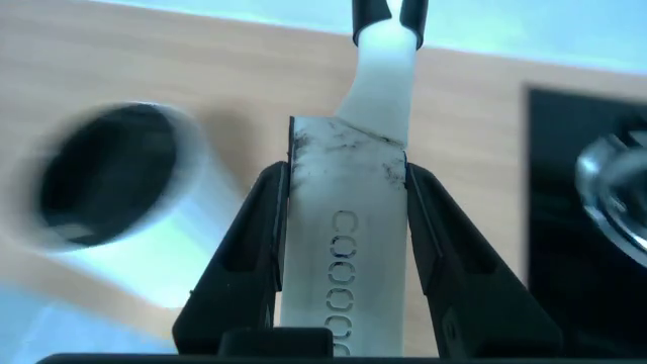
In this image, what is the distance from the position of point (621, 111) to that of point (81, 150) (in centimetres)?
74.9

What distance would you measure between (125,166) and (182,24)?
59.5 cm

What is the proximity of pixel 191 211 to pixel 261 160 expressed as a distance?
0.25 metres

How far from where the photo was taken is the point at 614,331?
0.38 m

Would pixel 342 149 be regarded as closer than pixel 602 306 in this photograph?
Yes

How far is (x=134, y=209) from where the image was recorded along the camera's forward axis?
0.909ft

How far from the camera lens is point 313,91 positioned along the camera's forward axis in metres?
0.61

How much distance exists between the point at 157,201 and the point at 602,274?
51.8 cm

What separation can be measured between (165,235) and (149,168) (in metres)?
0.06

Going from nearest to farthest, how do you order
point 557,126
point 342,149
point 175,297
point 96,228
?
point 342,149
point 96,228
point 175,297
point 557,126

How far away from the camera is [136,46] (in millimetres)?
747

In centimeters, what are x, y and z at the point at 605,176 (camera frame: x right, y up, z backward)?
(40.2, 0.6, -46.6)

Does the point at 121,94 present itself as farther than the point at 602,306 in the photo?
Yes

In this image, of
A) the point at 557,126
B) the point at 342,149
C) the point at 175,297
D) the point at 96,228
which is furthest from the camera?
the point at 557,126

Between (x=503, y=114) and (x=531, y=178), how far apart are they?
13.1 centimetres

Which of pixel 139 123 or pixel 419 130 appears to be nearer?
pixel 139 123

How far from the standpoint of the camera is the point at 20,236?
0.50 meters

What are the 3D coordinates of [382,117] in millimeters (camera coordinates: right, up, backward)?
(22, 23, -122)

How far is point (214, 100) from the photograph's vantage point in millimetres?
627

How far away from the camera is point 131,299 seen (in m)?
0.43

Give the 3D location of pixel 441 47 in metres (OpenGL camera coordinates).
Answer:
(0.220, 0.247, -0.607)

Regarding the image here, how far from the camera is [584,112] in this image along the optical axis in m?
0.54

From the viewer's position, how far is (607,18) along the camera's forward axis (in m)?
0.48
